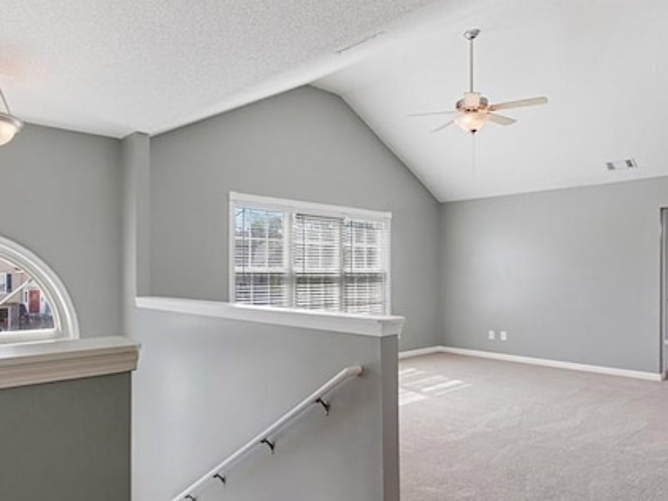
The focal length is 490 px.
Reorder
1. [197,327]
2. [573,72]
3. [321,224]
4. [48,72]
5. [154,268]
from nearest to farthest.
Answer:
[48,72], [197,327], [154,268], [573,72], [321,224]

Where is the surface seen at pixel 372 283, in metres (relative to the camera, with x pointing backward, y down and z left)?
(-7.19, 0.48, -0.51)

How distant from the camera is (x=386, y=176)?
7.42 meters

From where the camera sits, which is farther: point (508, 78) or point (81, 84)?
point (508, 78)

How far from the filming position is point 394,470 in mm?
2342

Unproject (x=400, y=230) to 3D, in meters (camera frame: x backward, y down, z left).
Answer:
(-7.63, -0.29, -0.96)

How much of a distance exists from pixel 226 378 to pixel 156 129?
233 centimetres

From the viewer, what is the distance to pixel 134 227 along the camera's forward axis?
4.22 metres

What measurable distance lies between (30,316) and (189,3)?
3100 mm

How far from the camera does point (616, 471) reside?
139 inches

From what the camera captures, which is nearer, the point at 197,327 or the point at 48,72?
the point at 48,72

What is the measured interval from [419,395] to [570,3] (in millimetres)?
3968

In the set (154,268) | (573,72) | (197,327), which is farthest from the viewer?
(573,72)

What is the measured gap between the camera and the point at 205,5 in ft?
7.65

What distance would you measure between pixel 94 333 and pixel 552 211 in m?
6.16

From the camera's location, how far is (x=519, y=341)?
24.6 ft

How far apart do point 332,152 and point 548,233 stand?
324cm

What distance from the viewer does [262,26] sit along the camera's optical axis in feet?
8.50

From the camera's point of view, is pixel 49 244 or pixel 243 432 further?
pixel 49 244

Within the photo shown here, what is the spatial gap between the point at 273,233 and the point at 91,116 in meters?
2.55

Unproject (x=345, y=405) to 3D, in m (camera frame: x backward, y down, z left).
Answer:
(-2.49, 0.80, -0.05)

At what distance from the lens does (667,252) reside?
21.5 ft

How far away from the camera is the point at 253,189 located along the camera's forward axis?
218 inches
